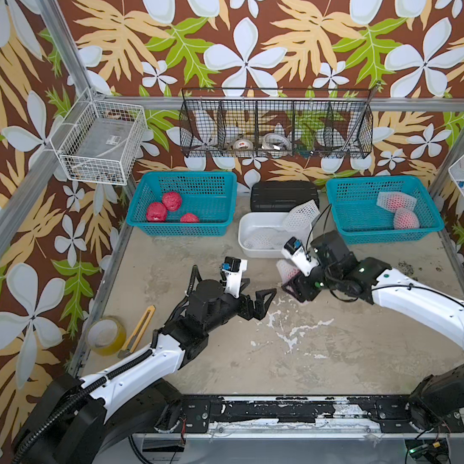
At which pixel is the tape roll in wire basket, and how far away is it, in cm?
(242, 143), 97.9 cm
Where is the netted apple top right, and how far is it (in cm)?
(394, 201), 113.3 cm
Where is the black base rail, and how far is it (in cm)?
(242, 411), 76.6 cm
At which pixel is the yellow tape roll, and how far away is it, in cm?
(107, 335), 87.9 cm
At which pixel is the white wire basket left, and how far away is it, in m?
(95, 141), 0.871 m
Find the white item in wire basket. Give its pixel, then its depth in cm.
(272, 141), 101.2 cm
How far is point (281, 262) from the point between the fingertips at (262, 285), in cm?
8.1
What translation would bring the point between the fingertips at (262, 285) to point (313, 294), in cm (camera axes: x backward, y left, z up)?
7.6, -12.2, -0.7
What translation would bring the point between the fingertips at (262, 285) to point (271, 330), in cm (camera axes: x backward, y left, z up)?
-8.2, -2.6, -14.4
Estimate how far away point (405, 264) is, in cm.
103.6
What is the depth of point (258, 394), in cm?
80.1
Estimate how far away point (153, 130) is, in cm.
104.6
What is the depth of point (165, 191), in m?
1.203
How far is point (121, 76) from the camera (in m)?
0.904
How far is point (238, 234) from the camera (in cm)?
102.9
